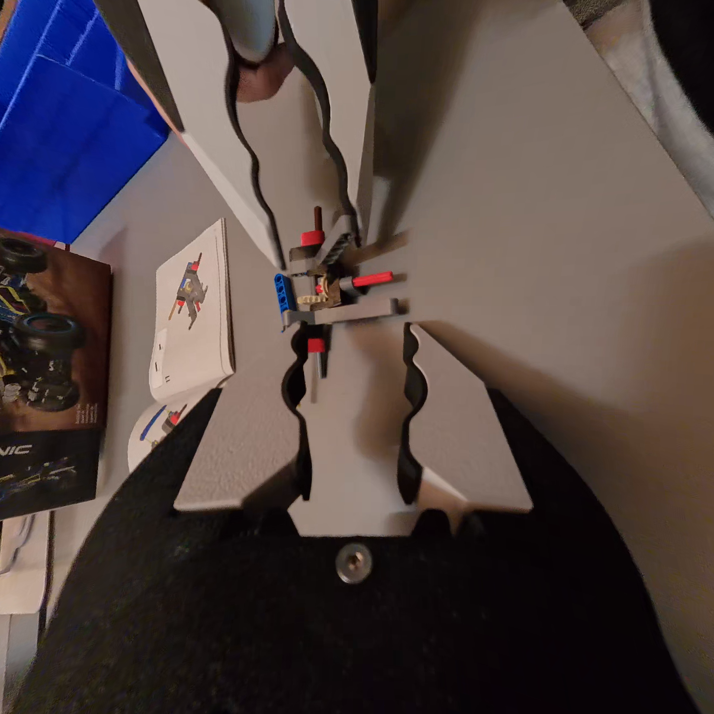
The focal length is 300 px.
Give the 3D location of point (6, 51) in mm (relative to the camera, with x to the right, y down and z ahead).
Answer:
(-448, -390, 382)

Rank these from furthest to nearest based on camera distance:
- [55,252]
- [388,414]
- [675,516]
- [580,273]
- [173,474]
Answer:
[55,252] → [388,414] → [580,273] → [675,516] → [173,474]

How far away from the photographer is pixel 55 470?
0.272 meters

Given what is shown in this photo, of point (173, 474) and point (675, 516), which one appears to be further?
point (675, 516)

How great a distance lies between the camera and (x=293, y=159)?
0.221m

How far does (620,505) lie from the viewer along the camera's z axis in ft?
0.345

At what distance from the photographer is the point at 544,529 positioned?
0.192 ft

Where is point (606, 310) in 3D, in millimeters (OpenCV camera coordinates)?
(96, -18, 115)

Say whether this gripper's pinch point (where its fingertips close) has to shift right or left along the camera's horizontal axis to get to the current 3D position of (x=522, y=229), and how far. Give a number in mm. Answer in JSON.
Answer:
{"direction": "right", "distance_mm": 74}

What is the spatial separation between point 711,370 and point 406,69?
0.213 metres

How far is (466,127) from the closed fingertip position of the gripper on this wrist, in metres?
0.119

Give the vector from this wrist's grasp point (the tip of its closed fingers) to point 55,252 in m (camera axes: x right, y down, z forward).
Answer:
(-0.314, -0.094, 0.159)

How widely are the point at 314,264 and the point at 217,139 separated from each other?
2.73 inches

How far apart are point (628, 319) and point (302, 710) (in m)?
0.143

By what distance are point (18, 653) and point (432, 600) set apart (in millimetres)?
575

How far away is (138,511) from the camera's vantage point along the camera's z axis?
6.1 cm

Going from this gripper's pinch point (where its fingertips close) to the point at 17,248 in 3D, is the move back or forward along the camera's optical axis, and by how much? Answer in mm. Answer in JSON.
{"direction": "forward", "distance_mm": 134}

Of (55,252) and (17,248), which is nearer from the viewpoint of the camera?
(17,248)

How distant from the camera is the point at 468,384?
0.314ft

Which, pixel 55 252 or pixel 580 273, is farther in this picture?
pixel 55 252

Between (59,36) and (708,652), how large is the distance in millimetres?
743

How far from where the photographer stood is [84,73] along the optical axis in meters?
0.409

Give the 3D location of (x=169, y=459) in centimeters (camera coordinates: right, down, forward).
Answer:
(-4.5, 2.5, 7.1)

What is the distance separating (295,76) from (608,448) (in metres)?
0.314

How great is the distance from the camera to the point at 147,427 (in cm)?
23.2

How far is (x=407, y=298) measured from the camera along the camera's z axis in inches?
6.25

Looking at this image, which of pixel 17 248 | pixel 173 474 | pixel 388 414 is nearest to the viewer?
pixel 173 474
